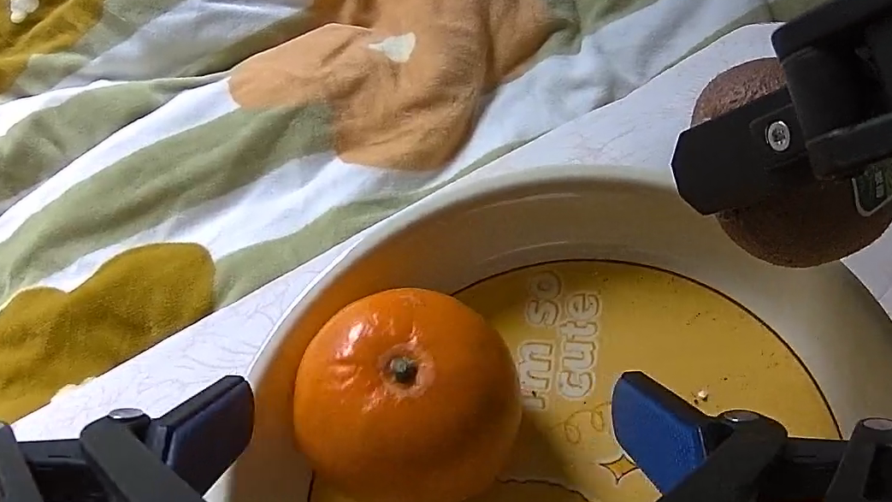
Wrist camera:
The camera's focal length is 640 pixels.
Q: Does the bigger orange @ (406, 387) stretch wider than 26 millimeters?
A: Yes.
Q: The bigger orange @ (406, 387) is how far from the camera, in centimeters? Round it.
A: 14
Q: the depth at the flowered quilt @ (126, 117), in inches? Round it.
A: 21
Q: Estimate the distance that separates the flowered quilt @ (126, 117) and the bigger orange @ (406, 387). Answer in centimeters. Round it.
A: 50
